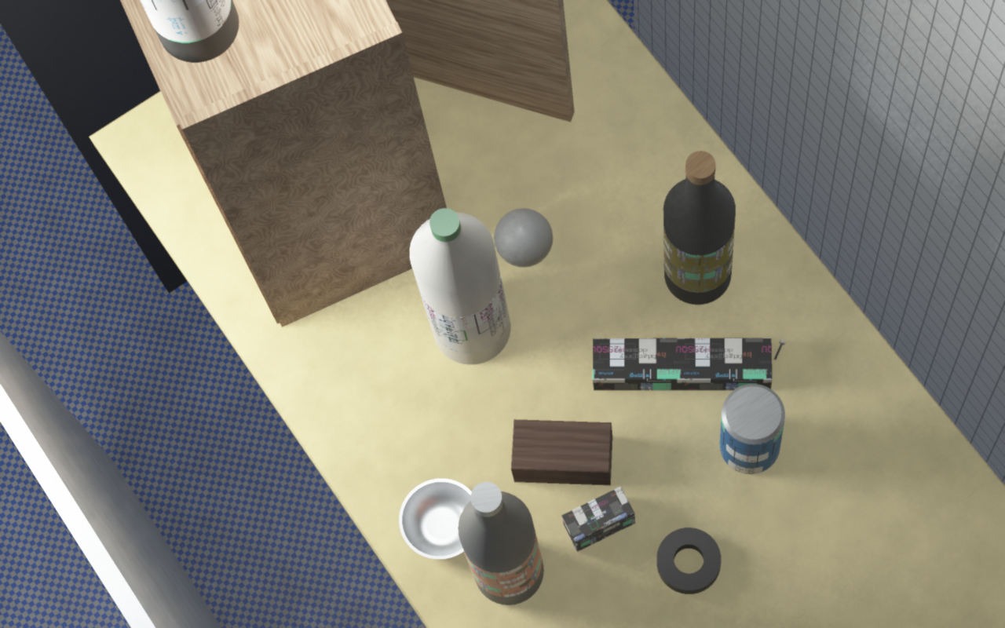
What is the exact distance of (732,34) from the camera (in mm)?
2879

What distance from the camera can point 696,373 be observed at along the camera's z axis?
235.6 centimetres

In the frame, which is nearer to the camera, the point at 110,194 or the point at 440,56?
the point at 440,56

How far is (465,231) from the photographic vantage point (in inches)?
85.50

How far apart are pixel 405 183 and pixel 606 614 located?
0.51 metres

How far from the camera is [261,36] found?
198.4 centimetres

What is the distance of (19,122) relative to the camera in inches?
143.15

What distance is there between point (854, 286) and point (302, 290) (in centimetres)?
99.1

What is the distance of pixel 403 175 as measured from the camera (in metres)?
2.24

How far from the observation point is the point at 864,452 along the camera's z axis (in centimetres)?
235.1

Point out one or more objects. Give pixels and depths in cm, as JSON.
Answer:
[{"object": "block", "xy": [561, 452], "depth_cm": 232.1}, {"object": "can", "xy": [751, 429], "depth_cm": 224.3}]

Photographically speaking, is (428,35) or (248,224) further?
(428,35)

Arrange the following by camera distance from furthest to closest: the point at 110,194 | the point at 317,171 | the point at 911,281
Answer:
1. the point at 110,194
2. the point at 911,281
3. the point at 317,171

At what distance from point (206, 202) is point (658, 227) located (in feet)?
1.73

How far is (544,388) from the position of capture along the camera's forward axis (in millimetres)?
2404

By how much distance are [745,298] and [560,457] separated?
0.952 feet

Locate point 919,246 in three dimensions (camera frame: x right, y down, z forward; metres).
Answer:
(0.527, -0.085, 2.728)

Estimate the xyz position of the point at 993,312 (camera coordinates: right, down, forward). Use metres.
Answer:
(0.599, -0.001, 2.632)
